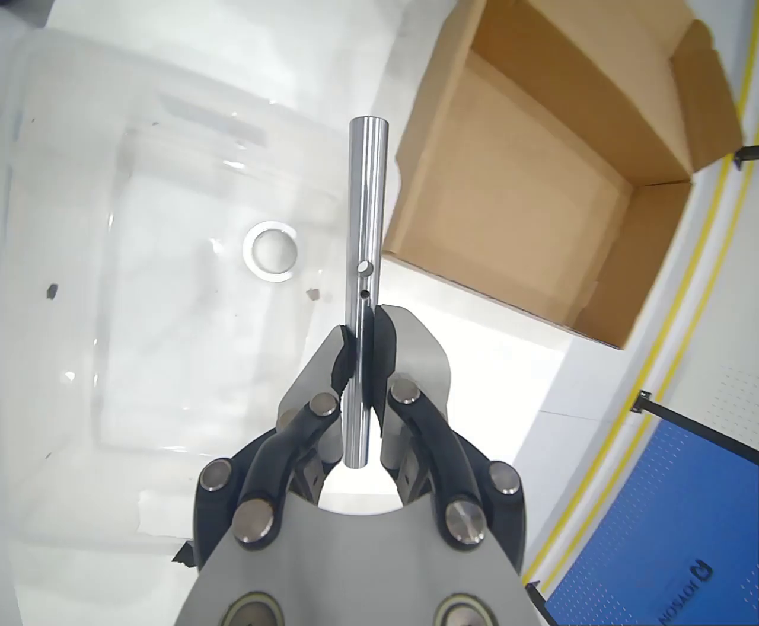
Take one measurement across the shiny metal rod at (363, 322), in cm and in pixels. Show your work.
Physical size ≈ 14.9 cm
Endpoints: (360, 468), (369, 116)
Size in pixels = √((369 − 360)² + (468 − 116)²) = 352 px
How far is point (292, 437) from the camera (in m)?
0.075
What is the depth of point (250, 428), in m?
0.291
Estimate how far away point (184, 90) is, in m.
0.196
